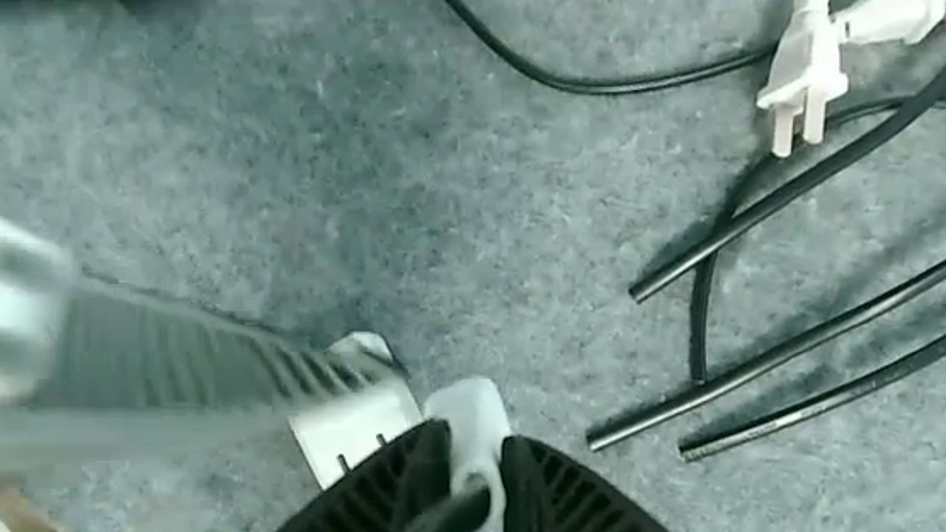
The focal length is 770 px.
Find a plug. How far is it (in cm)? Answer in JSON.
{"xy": [807, 80], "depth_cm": 20.3}
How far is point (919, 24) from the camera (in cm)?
21.8
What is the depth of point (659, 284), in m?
0.223
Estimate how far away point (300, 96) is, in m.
0.231
